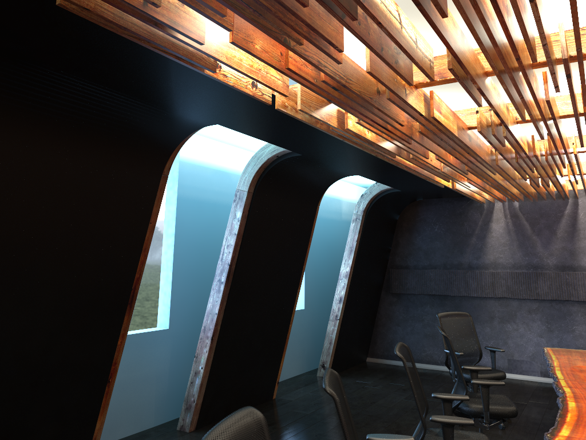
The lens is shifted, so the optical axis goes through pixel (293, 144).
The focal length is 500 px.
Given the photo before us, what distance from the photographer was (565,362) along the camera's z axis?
18.1 ft

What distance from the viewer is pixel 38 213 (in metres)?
3.72

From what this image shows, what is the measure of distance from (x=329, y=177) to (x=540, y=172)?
261cm

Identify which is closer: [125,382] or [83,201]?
[83,201]

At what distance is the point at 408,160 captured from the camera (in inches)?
208

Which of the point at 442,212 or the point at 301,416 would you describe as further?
the point at 442,212

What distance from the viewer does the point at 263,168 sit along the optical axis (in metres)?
5.86

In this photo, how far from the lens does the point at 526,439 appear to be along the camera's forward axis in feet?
18.0

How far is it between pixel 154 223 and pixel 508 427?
4739 millimetres

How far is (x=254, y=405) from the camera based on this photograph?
6.58 m

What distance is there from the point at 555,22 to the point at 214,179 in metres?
4.85

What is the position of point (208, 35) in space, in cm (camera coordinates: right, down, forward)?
(-44, -57, 263)

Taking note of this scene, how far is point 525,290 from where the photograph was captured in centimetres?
850

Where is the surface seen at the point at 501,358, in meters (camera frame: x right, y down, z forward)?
(3.53, 3.63, 8.50)

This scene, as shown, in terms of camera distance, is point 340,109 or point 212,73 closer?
point 212,73

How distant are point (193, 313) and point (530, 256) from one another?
18.9 feet

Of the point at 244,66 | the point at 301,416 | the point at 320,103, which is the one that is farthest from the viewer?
the point at 301,416

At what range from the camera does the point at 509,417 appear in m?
4.57

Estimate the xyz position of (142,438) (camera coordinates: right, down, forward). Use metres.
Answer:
(-1.62, 3.15, 5.38)

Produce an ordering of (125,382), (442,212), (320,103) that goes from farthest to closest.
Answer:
(442,212) > (125,382) > (320,103)

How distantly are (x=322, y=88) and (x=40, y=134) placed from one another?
2.09 m

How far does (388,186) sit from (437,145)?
3.92 metres

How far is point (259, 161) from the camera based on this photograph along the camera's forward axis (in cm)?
582
